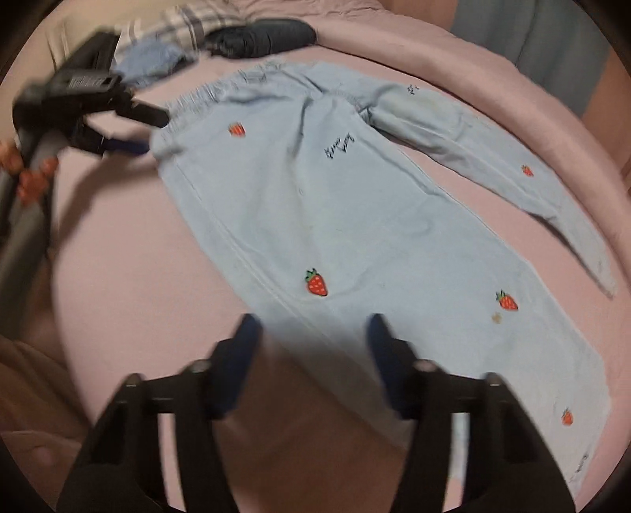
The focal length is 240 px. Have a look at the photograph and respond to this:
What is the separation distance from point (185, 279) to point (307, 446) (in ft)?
0.387

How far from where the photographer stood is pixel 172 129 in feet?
0.656

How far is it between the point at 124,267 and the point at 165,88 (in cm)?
37.1

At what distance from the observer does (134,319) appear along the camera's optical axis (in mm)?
116

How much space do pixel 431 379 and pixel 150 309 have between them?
14.8 centimetres

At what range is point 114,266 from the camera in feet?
0.421

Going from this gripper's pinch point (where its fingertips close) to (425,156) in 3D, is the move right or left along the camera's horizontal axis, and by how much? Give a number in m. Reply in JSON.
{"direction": "right", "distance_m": 0.112}

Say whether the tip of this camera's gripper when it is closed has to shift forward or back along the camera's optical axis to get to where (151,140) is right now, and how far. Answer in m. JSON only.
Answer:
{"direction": "forward", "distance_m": 0.065}

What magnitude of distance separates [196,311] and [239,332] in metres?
0.043

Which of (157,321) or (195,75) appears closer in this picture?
(157,321)

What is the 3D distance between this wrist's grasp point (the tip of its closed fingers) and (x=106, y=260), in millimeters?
157

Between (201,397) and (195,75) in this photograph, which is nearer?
(201,397)

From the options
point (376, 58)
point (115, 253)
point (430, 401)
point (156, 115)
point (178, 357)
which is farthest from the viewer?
point (376, 58)

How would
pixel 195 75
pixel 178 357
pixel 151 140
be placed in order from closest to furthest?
pixel 178 357
pixel 151 140
pixel 195 75

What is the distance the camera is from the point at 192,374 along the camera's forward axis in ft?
0.226

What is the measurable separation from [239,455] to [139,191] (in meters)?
0.204

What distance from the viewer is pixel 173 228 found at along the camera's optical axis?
0.147m

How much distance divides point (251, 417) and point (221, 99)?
0.301 m

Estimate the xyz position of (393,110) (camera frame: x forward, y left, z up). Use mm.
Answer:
(219, -86, 162)

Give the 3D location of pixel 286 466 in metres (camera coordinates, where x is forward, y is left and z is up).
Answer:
(0.092, 0.014, -0.108)

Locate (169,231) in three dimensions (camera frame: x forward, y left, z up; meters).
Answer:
(0.145, 0.100, 0.019)

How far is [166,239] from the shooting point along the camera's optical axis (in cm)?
14.2

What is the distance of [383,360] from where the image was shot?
0.091m

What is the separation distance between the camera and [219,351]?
85 millimetres

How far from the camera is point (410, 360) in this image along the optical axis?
0.257 ft

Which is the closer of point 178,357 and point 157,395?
point 157,395

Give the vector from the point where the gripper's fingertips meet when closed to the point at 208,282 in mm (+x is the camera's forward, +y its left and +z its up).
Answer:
(4, 64, 22)
